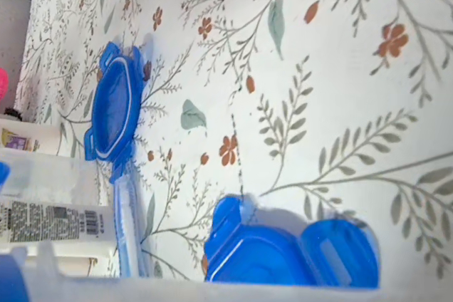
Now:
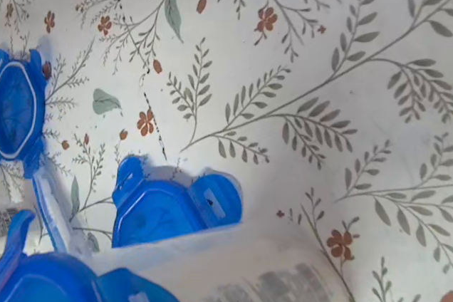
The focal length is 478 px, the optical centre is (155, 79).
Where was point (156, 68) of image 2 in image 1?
[248, 85]
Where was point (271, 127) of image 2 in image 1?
[376, 195]
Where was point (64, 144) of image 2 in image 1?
[149, 155]
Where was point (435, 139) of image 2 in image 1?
out of view
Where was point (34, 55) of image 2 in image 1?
[137, 53]
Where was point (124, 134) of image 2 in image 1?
[205, 158]
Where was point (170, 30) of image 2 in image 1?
[270, 42]
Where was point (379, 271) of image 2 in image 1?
out of view
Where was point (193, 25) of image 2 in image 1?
[297, 39]
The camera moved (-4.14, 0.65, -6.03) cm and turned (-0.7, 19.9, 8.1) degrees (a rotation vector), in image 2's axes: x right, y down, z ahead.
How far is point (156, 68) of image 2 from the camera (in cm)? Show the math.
In image 1: (248, 85)
Lens distortion: small
Corrected for the turn = (248, 85) rotated by (0.7, -19.9, -8.1) degrees = (80, 78)
Shift in x = 80 - 156 = -76 px
Pixels from centre = 80 - 155 = -75 px
Depth = (focal length × move right - pixels from centre × move ahead) / shift = (478 × (-4.14) - (-75) × (-6.03)) / (-76) = (-1978.92 - 452.25) / (-76) = -2431.17 / (-76) = 32.0 cm
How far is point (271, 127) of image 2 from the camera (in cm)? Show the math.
In image 1: (376, 195)
Lens distortion: small, but non-square pixels can throw off triangulation
Depth by eye ≈ 26.1 cm
